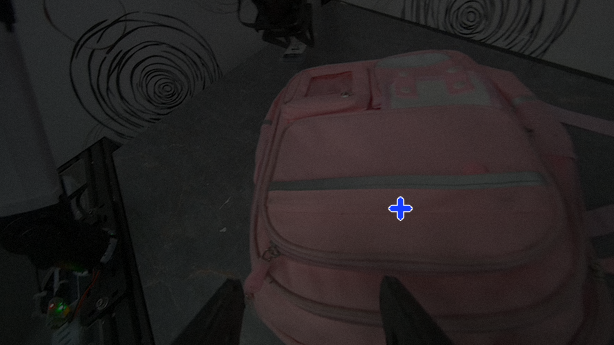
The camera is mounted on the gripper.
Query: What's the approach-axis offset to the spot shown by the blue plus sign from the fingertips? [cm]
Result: 7.7
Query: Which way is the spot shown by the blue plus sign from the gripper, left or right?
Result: right
